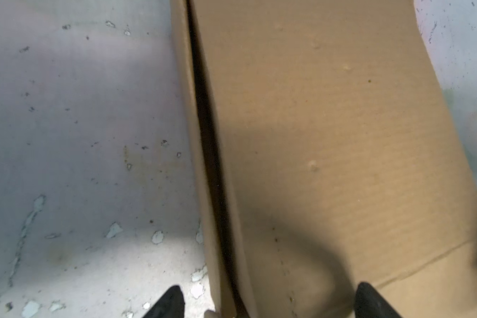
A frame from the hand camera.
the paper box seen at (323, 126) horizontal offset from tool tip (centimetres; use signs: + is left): -2.8
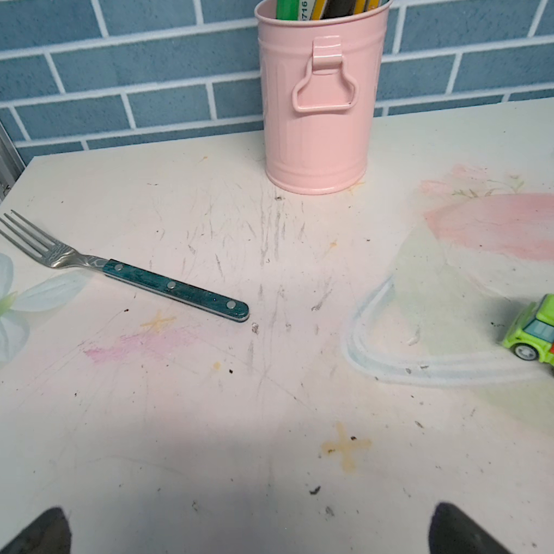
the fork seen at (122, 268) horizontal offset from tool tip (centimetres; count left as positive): +9.0
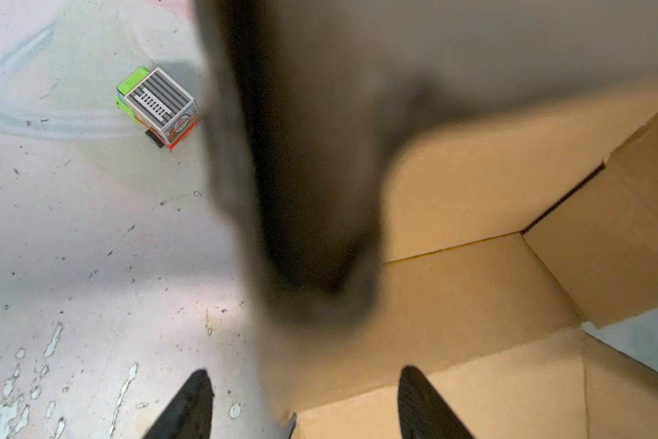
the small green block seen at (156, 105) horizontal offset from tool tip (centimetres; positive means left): +8.1
